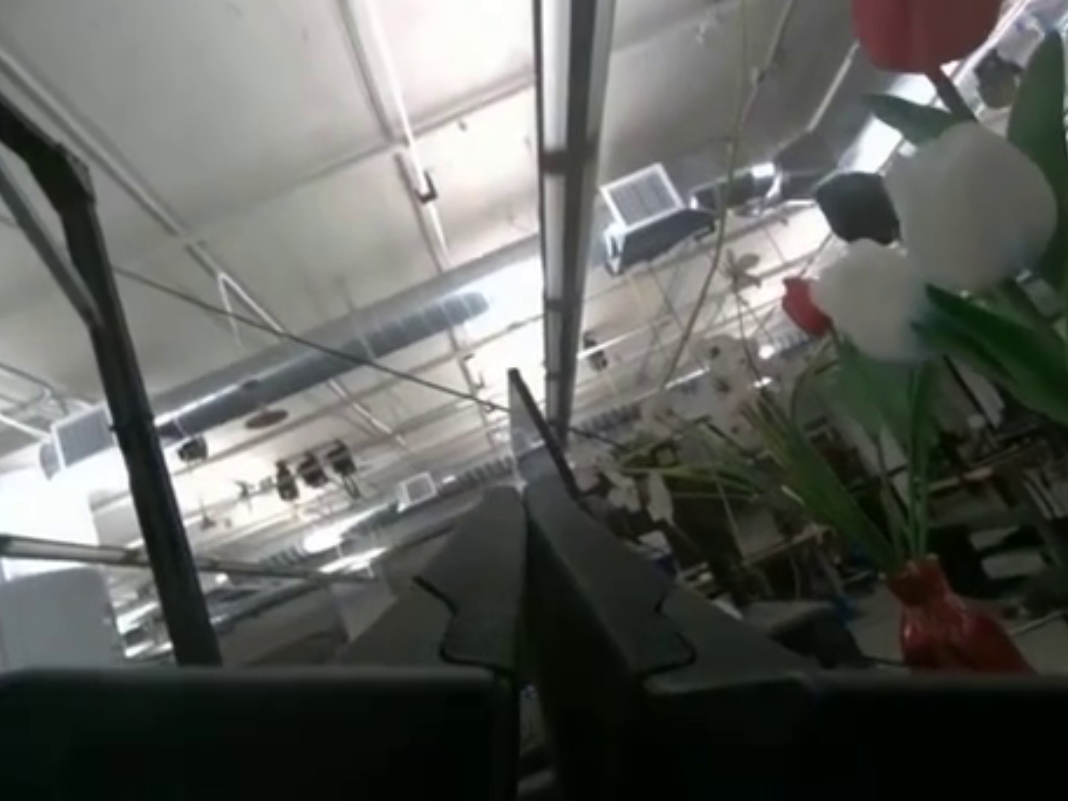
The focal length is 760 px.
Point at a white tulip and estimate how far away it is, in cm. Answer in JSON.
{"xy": [968, 188], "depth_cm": 20.9}
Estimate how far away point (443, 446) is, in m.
5.376
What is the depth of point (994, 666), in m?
0.437
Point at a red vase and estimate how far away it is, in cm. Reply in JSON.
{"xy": [952, 638], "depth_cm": 44.9}
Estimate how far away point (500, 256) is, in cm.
420.4
